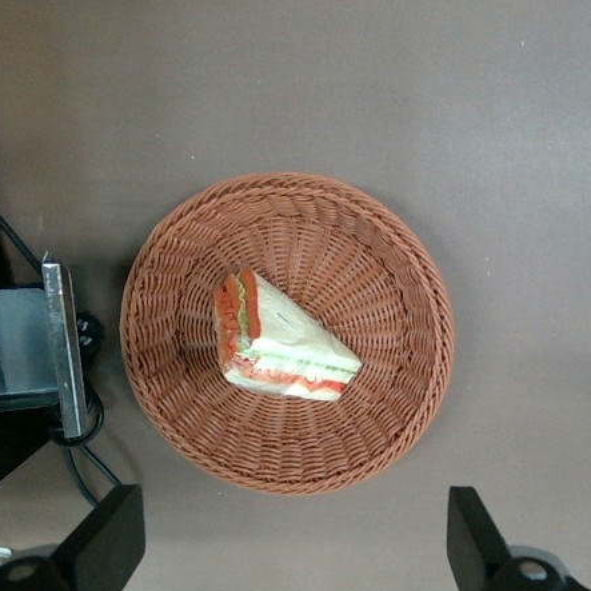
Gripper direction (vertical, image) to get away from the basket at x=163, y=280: down.
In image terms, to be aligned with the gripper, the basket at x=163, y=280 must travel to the right.
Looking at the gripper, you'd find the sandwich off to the left in this shot.
